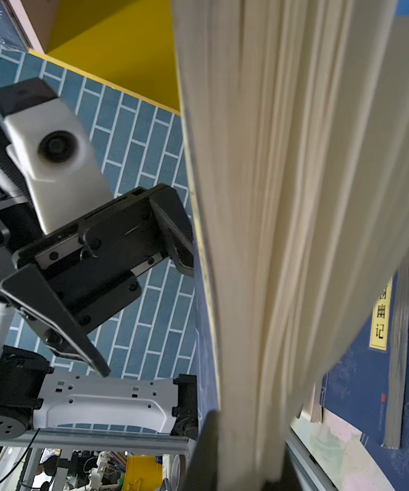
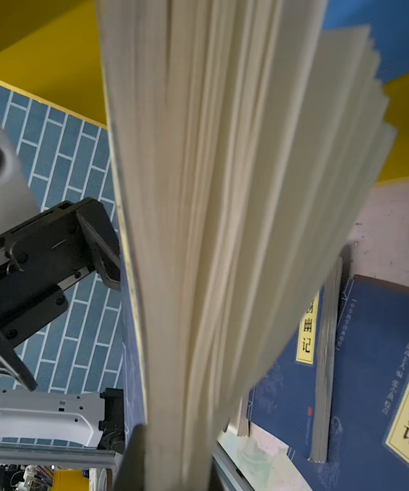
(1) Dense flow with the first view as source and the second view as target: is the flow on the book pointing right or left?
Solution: left
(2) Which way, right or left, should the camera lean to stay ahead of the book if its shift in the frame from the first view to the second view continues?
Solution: left
